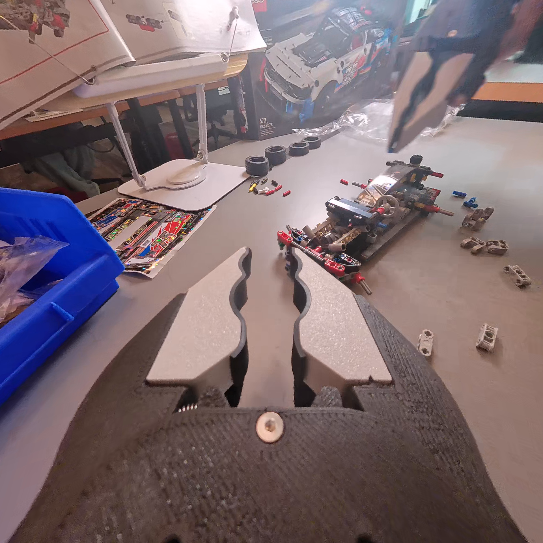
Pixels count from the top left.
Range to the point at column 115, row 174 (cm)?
244.8 cm
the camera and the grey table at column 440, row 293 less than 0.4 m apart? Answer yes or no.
yes
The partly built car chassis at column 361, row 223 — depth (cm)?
22.6 cm
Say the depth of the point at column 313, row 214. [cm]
32.0 cm
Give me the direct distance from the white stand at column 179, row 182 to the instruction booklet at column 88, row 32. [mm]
195 mm
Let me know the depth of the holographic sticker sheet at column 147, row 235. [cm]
32.1 cm
